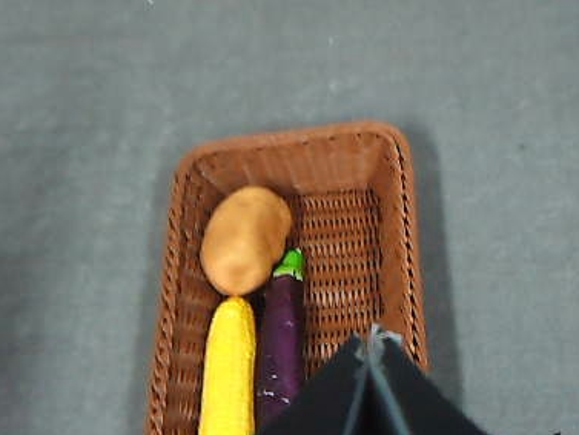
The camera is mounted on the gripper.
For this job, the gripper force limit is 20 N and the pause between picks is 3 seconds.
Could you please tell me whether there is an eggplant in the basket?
Yes, there is an eggplant in the basket.
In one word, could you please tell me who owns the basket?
Unknown
What is the distance between the basket seen at (340, 259) and the yellow corn cob seen at (228, 383), measured point to point?
13.9 cm.
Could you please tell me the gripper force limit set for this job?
20 N
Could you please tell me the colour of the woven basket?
Reddish brown
